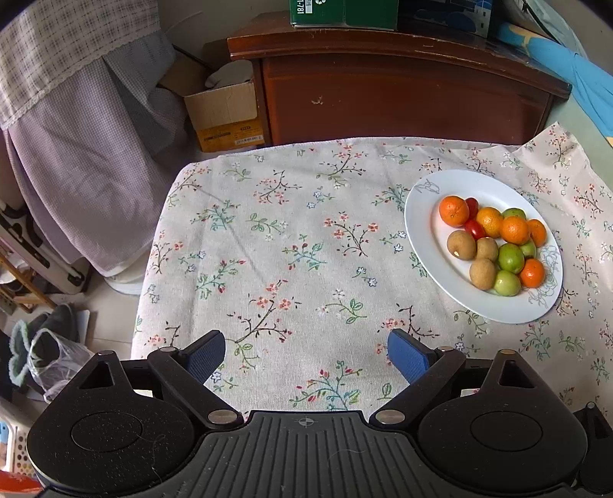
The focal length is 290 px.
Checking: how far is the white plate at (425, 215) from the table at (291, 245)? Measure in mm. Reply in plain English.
Somewhere around 142 millimetres.
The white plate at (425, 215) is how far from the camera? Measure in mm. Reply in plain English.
277 millimetres or so.
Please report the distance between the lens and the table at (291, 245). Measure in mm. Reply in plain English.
The depth is 277 millimetres.
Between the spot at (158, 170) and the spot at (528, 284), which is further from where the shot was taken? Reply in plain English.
Probably the spot at (158, 170).
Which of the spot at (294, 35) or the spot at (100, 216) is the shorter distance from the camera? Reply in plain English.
The closer one is the spot at (294, 35).
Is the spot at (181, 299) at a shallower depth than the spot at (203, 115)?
yes
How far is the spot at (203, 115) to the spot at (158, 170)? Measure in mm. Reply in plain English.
Roughly 124 millimetres.
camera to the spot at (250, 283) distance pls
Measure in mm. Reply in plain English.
Around 254 millimetres.
